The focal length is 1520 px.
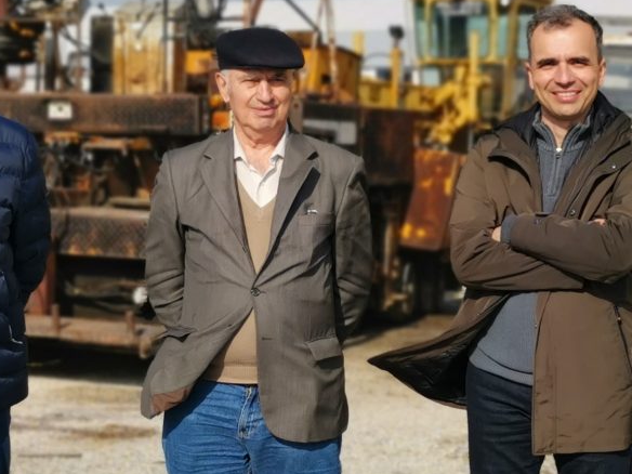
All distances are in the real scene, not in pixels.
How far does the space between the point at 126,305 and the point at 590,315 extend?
527 centimetres

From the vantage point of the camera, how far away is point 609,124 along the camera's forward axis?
3.73 meters

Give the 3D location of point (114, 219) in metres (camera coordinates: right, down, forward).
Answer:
(-1.11, -0.10, 8.28)

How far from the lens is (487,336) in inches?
147

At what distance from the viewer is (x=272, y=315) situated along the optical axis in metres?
3.51

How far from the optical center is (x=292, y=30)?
1034 cm

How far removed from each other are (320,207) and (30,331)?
4853mm

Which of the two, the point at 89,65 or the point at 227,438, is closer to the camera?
the point at 227,438

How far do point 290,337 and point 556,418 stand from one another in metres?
0.65

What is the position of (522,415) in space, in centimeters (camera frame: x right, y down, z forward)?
(49, 42, 365)

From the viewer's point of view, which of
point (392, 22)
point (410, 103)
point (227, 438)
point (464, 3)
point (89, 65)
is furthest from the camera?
point (392, 22)

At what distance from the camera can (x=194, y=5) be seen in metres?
9.31

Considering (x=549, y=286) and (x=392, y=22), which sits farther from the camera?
(x=392, y=22)

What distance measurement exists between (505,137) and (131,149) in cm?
531

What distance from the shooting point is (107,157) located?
8946 millimetres

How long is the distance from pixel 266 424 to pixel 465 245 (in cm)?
68

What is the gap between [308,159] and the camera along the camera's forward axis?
3.61 metres

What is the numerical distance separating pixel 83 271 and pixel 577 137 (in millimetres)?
5303

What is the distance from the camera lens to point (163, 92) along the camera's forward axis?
8.88 metres

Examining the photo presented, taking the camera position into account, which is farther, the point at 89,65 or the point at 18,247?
the point at 89,65

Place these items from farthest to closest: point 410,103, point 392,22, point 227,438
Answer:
point 392,22, point 410,103, point 227,438

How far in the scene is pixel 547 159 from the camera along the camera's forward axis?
3.76 meters

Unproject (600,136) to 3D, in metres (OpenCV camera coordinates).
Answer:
(0.69, -0.24, 3.71)
